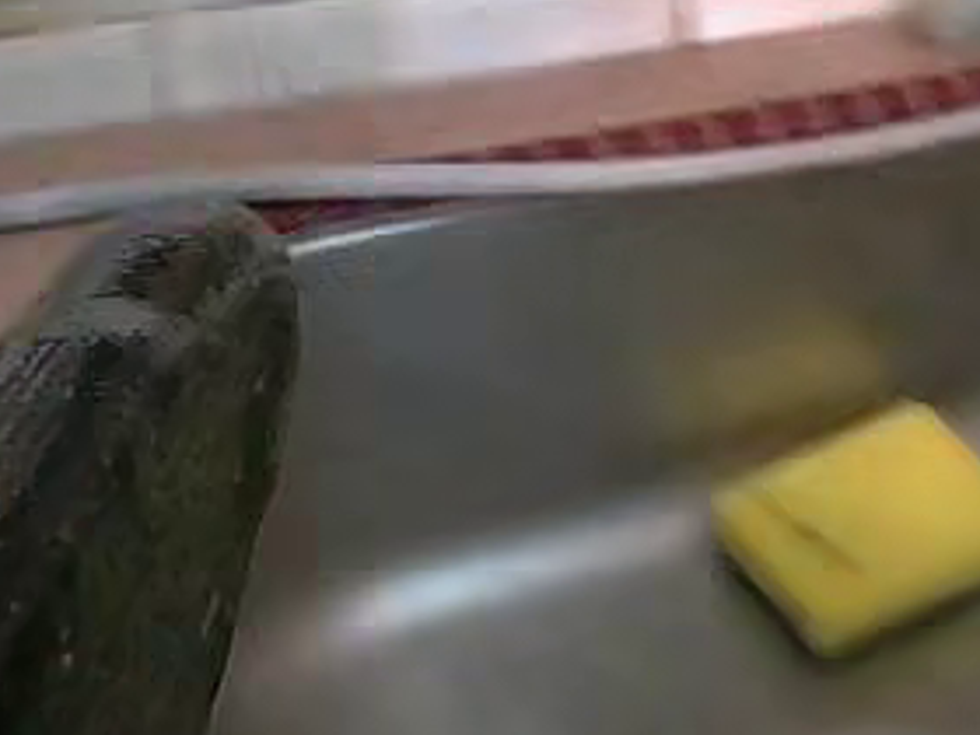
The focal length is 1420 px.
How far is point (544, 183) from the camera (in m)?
0.44
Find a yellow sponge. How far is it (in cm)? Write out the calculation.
Pixel: (883, 519)
Edges: (837, 437), (920, 614)
Size in the image = sqrt((920 - 837)**2 + (614 - 437)**2) = 195 px
True size ~ 6.8 cm
Depth = focal length * true size / size in the image = 1420 * 6.8 / 195 = 49.5 cm
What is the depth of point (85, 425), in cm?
6.9
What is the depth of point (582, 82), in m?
0.51
